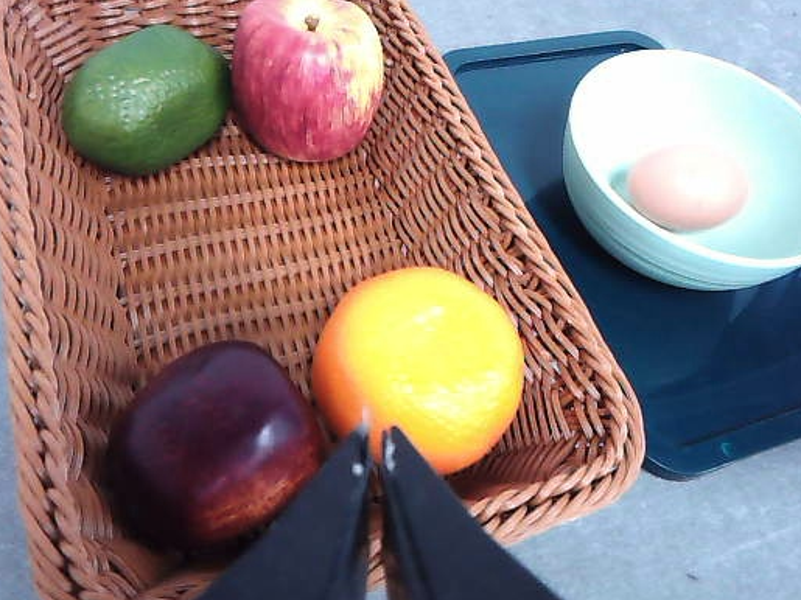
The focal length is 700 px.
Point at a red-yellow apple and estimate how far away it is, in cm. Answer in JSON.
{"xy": [308, 73], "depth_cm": 30.4}
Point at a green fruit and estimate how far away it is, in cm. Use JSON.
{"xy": [146, 100], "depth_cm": 30.0}
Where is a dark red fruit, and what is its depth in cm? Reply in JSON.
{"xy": [213, 443], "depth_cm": 21.3}
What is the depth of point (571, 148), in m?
0.33
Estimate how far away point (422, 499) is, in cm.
9.8
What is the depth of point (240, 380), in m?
0.23
